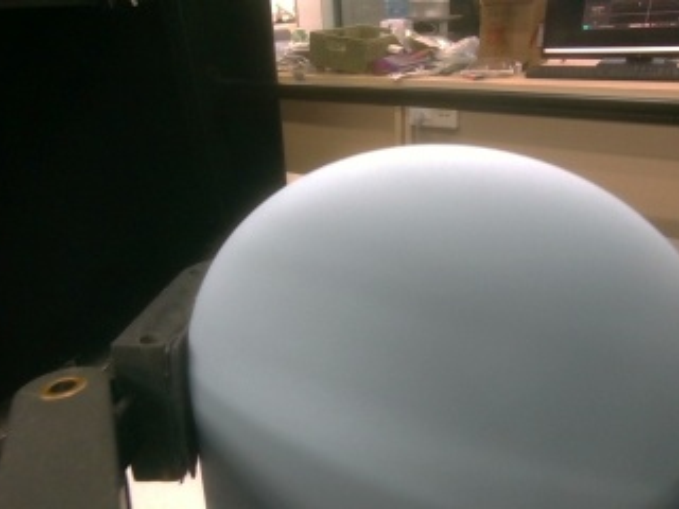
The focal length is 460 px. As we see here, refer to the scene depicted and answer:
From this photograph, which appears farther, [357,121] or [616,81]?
[357,121]

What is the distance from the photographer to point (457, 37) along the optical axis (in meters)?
1.766

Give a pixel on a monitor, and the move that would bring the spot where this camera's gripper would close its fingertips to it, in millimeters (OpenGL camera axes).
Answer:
(665, 24), offset (995, 718, -1283)

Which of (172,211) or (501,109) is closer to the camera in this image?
(501,109)

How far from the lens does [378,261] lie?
6.9 cm

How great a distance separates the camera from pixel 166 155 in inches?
53.28

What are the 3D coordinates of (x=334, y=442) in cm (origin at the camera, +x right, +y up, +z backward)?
(-0.1, -2.5, -6.1)

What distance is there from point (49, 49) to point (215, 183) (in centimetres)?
54.2

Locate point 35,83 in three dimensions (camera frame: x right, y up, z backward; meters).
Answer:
(-0.687, 0.386, -1.045)

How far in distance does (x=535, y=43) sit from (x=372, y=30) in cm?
63.6

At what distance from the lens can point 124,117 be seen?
1.231 metres

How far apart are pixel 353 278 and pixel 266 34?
1.343 metres

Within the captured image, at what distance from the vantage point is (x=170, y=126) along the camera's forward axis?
4.416 ft

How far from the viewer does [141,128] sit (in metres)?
1.273

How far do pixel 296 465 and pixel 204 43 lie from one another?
143.5 centimetres

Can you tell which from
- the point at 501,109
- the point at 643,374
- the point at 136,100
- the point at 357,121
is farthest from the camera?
the point at 357,121

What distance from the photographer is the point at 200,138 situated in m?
1.387

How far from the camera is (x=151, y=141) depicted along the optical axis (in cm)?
130.7
